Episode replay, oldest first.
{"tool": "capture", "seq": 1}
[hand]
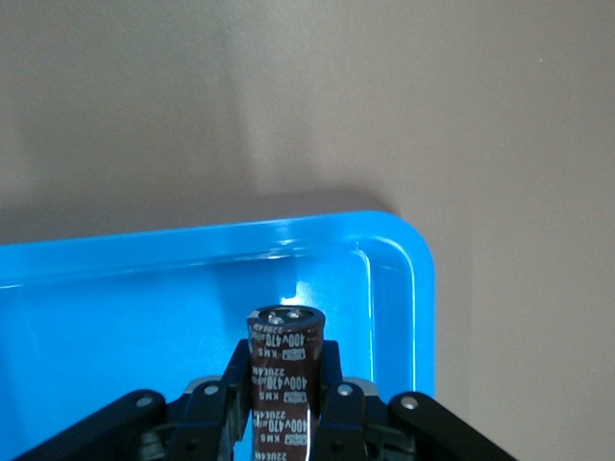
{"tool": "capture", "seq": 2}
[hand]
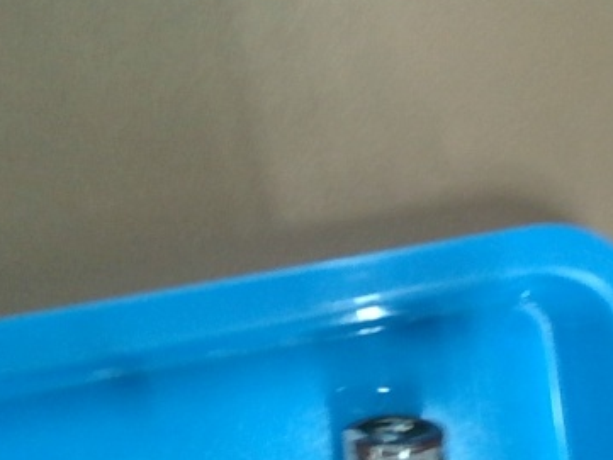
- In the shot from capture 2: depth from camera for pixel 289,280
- Relative to the camera, pixel 289,280 sits at a depth of 0.166 m.
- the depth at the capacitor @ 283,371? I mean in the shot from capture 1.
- The capacitor @ 283,371 sits 0.131 m from the camera.
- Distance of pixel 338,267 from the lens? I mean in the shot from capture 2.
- Pixel 338,267 has a depth from the camera of 0.167 m.
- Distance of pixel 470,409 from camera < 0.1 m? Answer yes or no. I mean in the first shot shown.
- no
